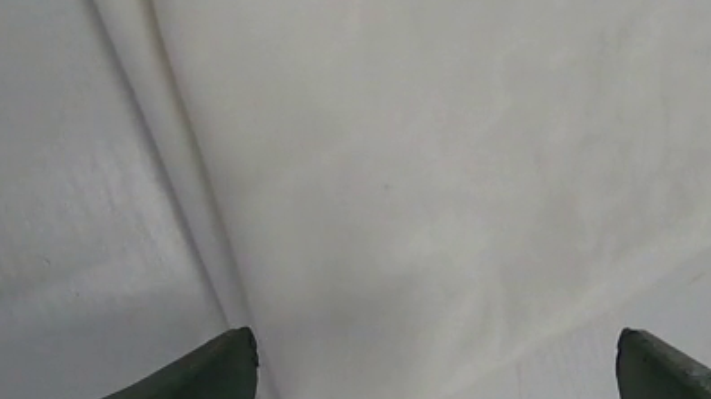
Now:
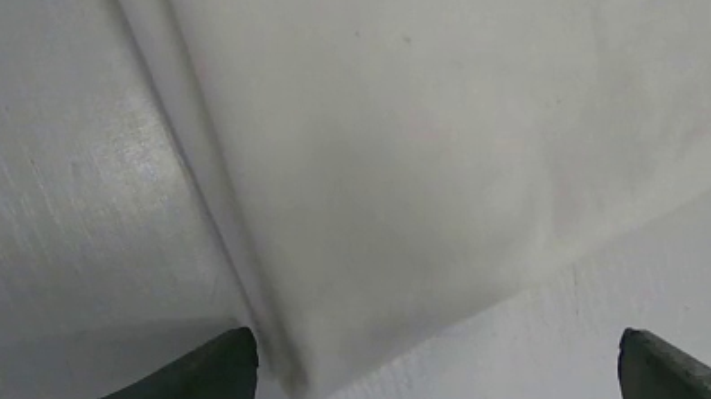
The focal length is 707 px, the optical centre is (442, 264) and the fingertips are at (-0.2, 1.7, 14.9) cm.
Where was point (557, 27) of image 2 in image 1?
[506, 168]
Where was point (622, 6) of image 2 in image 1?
[560, 148]
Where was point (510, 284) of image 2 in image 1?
[471, 379]
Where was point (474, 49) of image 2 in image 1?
[439, 188]
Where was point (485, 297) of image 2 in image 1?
[449, 389]
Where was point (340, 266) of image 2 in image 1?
[329, 365]
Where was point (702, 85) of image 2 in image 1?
[629, 208]
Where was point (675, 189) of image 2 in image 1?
[607, 297]
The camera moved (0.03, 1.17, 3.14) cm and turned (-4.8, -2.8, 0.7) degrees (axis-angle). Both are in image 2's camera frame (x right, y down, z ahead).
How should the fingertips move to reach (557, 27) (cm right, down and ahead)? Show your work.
In image 1: (506, 168)
Lens distortion: small
Without the rotation = (506, 168) rotated by (4.8, 2.8, -0.7) degrees = (541, 105)
Disparity in y = 105 − 27 = 78 px
Pixels from centre = 105 − 264 = -159 px
Depth = (focal length × move down − pixels from centre × move ahead) / disparity = (707 × 1.17 − (-159) × 3.14) / 78 = (827.19 − (-499.26)) / 78 = 1326.45 / 78 = 17.0 cm
Right of the camera = (x − centre x) × depth / focal length = (557 − 442) × 17.0 / 707 = 2.8 cm
Down from the camera = (y − centre y) × depth / focal length = (27 − 264) × 17.0 / 707 = -5.7 cm
From the fingertips = (right, down, depth) − fingertips = (2.8, -5.7, 17.0) − (-0.2, 1.7, 14.9) = (3.0, -7.4, 2.1) cm
If I closed now, would that point be between the fingertips? no
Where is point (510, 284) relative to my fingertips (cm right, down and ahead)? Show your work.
In image 1: (471, 379)
Lens distortion: small
Without the rotation = (471, 379) rotated by (4.8, 2.8, -0.7) degrees = (506, 319)
Disparity in y = 319 − 284 = 35 px
Pixels from centre = 319 − 264 = 55 px
Depth = (focal length × move down − pixels from centre × move ahead) / disparity = (707 × 1.17 − 55 × 3.14) / 35 = (827.19 − 172.7) / 35 = 654.49 / 35 = 18.7 cm
Right of the camera = (x − centre x) × depth / focal length = (510 − 442) × 18.7 / 707 = 1.8 cm
Down from the camera = (y − centre y) × depth / focal length = (284 − 264) × 18.7 / 707 = 0.5 cm
From the fingertips = (right, down, depth) − fingertips = (1.8, 0.5, 18.7) − (-0.2, 1.7, 14.9) = (2.0, -1.2, 3.8) cm
If I closed now, would that point be between the fingertips? no
